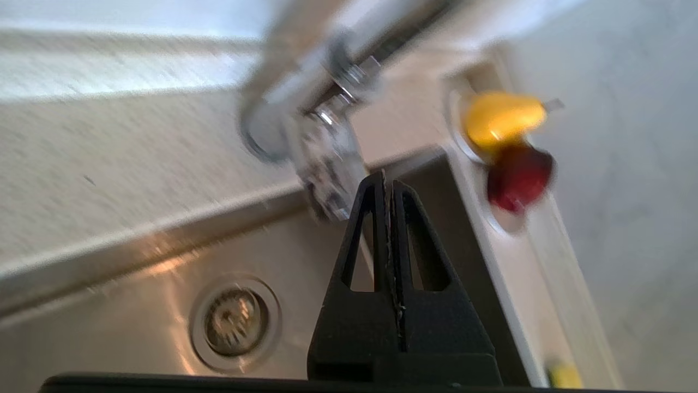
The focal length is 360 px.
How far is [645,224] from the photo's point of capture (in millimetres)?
434

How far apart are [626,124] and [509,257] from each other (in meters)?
0.212

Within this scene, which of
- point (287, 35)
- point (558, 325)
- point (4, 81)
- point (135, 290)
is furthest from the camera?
point (558, 325)

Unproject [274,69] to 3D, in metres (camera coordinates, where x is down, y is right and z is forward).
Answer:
(-0.101, -0.058, 0.271)

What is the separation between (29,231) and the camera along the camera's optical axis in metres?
0.177

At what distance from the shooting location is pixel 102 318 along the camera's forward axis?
362 millimetres

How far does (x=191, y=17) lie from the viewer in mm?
186

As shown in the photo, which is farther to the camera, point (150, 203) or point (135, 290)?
point (135, 290)

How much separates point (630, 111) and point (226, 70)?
45.3 centimetres

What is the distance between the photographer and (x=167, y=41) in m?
0.194

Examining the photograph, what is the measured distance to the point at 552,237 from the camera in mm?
510

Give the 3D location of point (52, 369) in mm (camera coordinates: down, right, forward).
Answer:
(159, -281, 331)

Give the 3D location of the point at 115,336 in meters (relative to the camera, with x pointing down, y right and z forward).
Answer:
(0.142, -0.245, 0.365)

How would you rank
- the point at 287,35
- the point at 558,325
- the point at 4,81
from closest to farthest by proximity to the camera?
the point at 4,81
the point at 287,35
the point at 558,325

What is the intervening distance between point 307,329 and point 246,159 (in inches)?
12.52

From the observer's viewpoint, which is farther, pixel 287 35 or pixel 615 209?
pixel 615 209

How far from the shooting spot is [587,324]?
51.0 centimetres

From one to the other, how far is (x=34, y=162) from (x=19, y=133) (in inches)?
0.68

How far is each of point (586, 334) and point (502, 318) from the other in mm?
159

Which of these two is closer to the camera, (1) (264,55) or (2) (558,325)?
(1) (264,55)

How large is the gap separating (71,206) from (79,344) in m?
0.237

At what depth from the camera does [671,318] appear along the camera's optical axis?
442mm

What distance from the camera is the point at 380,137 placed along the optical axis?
372 millimetres
